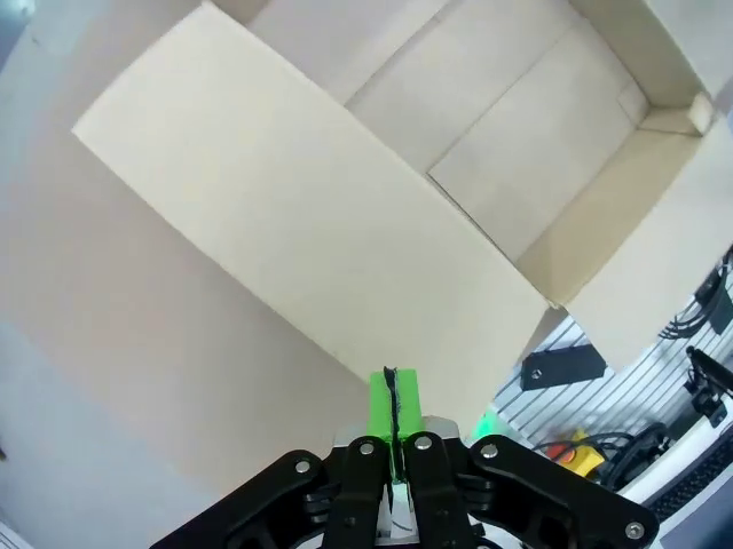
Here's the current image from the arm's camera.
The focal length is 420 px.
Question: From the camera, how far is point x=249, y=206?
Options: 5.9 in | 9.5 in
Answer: 9.5 in

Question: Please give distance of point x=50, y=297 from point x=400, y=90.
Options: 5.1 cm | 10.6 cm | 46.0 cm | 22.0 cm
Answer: 46.0 cm

